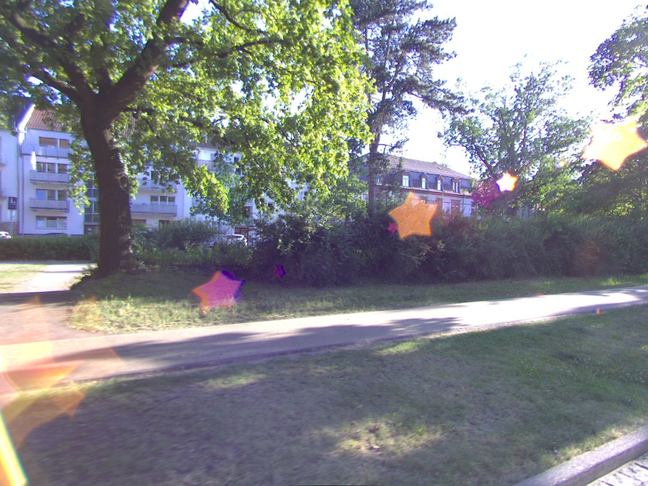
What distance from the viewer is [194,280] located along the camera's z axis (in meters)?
8.96

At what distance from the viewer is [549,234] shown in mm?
14695

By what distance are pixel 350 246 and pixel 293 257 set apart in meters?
1.52

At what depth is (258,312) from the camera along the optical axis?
6.89 meters

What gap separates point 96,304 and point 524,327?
7.04 meters

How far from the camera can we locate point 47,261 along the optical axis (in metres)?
20.7

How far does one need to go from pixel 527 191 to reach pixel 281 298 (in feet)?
148

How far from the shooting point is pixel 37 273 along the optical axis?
50.3 ft

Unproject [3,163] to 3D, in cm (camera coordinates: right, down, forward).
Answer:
(-3284, -783, 4197)

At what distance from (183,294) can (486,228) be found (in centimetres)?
913

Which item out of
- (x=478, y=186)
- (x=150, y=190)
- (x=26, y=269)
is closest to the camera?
(x=26, y=269)

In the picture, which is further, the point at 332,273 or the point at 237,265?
the point at 237,265

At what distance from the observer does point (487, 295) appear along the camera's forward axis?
9384 mm

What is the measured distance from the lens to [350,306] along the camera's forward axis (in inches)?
297

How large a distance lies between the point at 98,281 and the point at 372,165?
25.6m

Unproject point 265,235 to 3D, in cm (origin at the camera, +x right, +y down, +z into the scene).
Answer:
(-139, -17, 962)

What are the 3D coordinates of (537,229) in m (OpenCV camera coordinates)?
(7.87, -0.48, 14.48)

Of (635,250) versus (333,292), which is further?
(635,250)

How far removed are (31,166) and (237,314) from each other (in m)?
46.1

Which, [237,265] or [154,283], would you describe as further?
[237,265]

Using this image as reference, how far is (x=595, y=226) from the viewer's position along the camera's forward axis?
15.2m

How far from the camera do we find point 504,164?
4472 centimetres

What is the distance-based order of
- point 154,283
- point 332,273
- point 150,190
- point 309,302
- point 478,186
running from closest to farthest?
point 309,302 → point 154,283 → point 332,273 → point 150,190 → point 478,186
